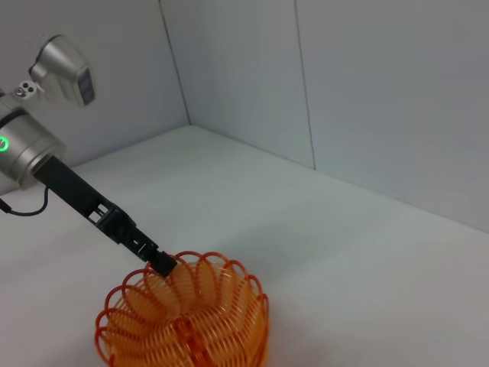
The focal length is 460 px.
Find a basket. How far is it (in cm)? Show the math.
Location: (201, 316)
Edge pixels: (104, 309), (268, 309)
Size in pixels = 268 - 104 = 164 px
Actual size: about 13.7 cm
Distance = focal length * actual size / size in pixels = 460 * 13.7 / 164 = 38.4 cm
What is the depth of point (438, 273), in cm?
42.4
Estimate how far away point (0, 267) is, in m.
0.59
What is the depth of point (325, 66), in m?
0.56
